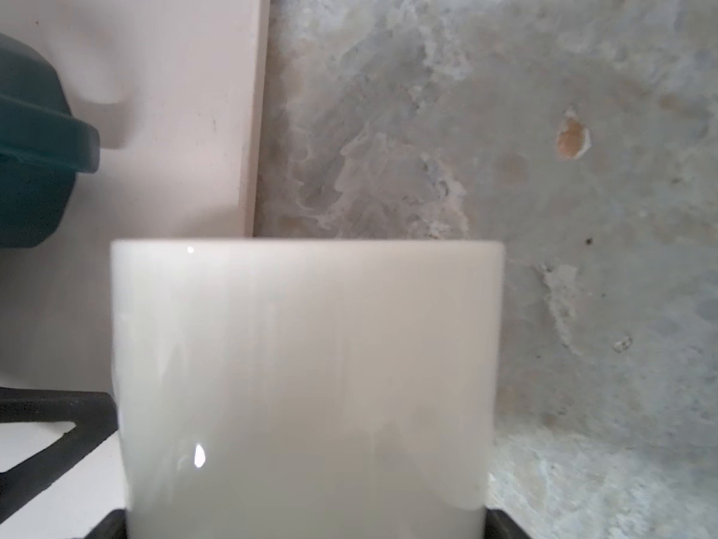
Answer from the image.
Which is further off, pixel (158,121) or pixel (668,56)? pixel (158,121)
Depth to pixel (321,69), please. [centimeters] about 14.1 centimeters
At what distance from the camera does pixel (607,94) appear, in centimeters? about 12.3 centimeters
